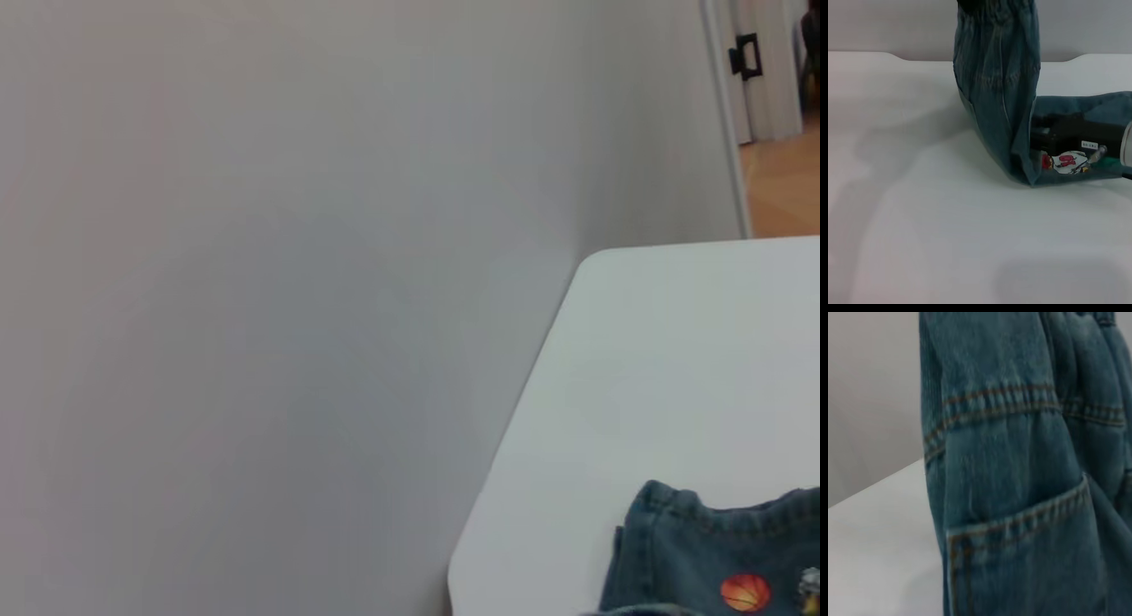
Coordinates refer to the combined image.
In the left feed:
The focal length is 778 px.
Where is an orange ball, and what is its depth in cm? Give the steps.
Position in the image: (743, 591)
Opposite edges: (724, 595), (770, 591)
Size in the image = sqrt((770 - 724)**2 + (595 - 591)**2) = 46 px
Physical size ~ 2.7 cm
Distance from the camera = focal length * physical size / size in the image = 778 * 2.7 / 46 = 45.7 cm
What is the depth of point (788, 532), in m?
0.49
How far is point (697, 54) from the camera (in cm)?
123.0
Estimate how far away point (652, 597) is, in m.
0.50
